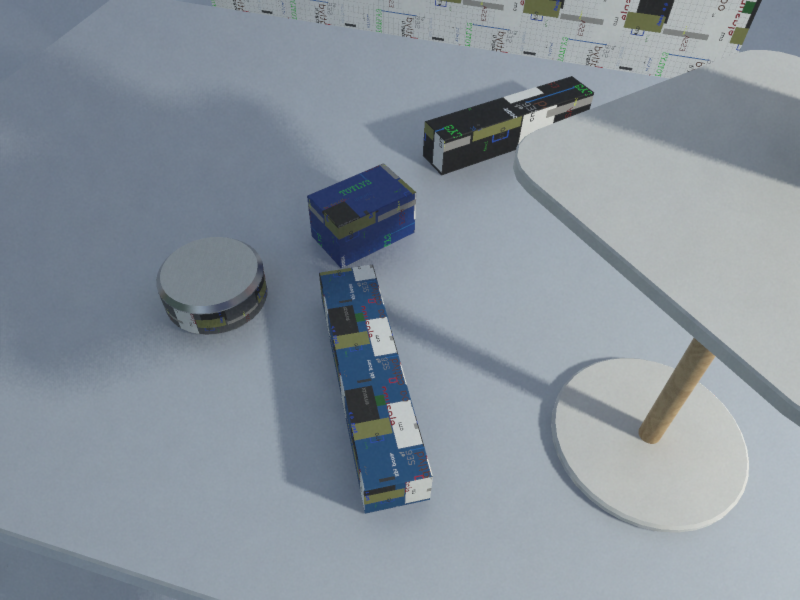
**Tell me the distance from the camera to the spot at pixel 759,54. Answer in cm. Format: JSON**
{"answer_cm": 36.8}

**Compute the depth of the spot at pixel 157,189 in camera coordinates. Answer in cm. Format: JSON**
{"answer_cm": 63.6}

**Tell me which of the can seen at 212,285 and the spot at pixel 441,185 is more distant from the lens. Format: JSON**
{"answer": "spot at pixel 441,185"}

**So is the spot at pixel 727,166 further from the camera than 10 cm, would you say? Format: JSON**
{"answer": true}

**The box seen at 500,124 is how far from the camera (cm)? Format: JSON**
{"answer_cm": 64.9}

